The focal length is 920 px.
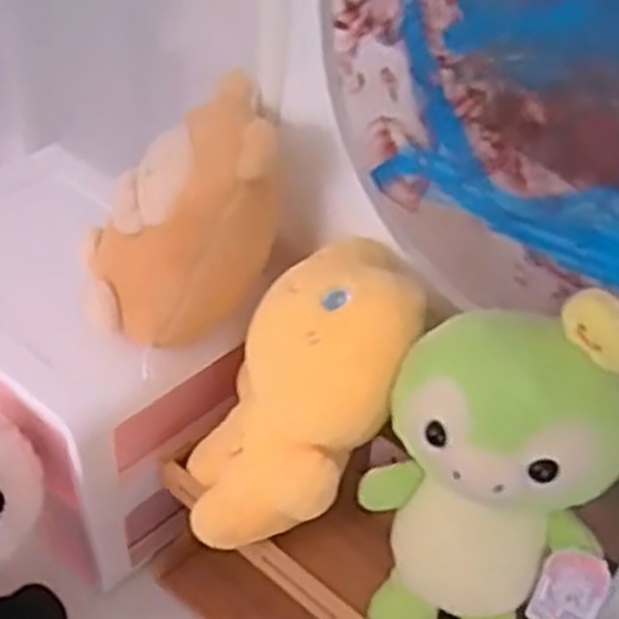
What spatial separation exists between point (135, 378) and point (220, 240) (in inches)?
4.70

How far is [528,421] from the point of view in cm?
53.4

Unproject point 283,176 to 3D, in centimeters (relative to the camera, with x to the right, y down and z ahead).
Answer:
(-2.0, -8.8, 65.7)

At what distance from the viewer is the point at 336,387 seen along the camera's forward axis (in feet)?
2.090

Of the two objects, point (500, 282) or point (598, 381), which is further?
point (500, 282)

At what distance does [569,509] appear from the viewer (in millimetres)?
589

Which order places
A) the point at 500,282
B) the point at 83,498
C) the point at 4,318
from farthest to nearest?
the point at 4,318 > the point at 500,282 > the point at 83,498

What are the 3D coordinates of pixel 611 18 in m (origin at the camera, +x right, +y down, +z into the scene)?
(0.155, -0.149, 0.545)

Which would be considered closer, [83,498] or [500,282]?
[83,498]

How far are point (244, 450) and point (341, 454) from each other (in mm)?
72

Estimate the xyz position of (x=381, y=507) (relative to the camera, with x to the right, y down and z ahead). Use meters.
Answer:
(0.049, 0.136, 0.631)

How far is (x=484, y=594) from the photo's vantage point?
62.4 centimetres

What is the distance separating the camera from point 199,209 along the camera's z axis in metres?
0.659

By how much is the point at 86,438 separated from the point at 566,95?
400 mm

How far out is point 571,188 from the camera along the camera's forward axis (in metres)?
0.596

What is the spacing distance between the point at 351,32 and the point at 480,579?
37.5 cm

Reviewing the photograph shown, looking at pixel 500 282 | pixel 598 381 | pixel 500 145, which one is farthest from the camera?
pixel 500 282

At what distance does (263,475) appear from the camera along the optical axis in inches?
26.15

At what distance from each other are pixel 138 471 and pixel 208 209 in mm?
251

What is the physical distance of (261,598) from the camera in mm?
801

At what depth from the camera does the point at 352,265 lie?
65.4cm

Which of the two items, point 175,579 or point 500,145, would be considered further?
point 175,579

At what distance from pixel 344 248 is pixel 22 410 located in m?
0.283
